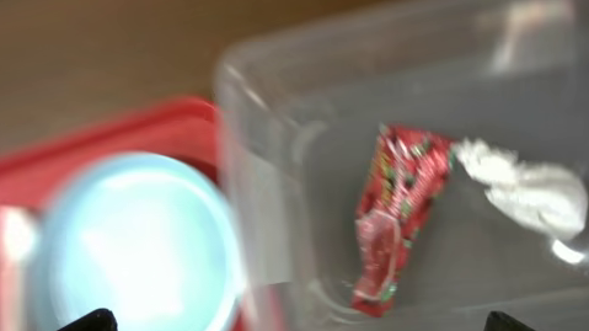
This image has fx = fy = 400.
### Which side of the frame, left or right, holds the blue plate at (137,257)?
left

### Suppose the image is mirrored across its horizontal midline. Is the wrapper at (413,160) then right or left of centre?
right

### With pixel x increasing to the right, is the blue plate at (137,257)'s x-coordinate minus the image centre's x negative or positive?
negative

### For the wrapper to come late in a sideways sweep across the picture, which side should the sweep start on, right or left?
left

